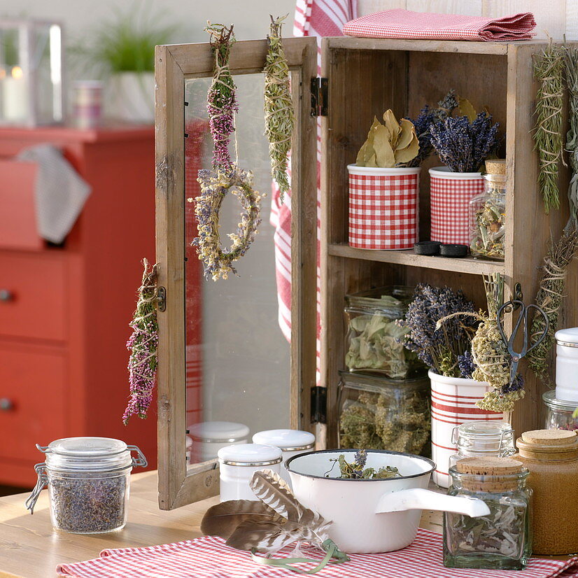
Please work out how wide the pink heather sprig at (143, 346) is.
about 0.04 metres

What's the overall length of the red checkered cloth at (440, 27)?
about 0.23 metres

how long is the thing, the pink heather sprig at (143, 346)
about 0.18 metres

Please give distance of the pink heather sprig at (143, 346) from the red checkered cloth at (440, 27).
about 0.53 metres

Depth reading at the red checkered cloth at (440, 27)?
about 2.10 metres

